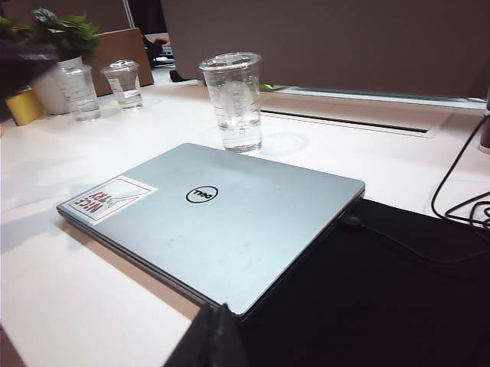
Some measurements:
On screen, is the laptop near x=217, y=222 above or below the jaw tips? The laptop near x=217, y=222 appears above the jaw tips in the shot.
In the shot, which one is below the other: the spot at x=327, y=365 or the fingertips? In the shot, the spot at x=327, y=365 is below the fingertips.
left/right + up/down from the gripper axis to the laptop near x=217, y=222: It's 1.2 inches to the left and 5.8 inches down.
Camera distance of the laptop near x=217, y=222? It's about 14.6 inches away.
